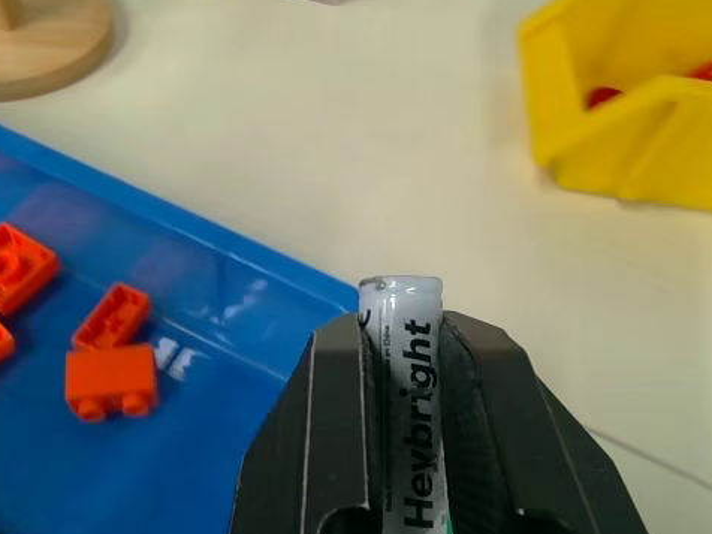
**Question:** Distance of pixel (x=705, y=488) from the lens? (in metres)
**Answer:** Approximately 0.234 m.

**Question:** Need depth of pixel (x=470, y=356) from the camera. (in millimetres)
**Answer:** I'd estimate 79 mm.

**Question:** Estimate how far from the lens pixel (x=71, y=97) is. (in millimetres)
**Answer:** Its depth is about 313 mm.

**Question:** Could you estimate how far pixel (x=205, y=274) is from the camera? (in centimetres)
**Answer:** I'd say 20.1 cm.

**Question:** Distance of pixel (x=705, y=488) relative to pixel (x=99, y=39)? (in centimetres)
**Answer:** ~37.2 cm

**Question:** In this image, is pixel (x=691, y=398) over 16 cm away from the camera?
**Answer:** Yes.

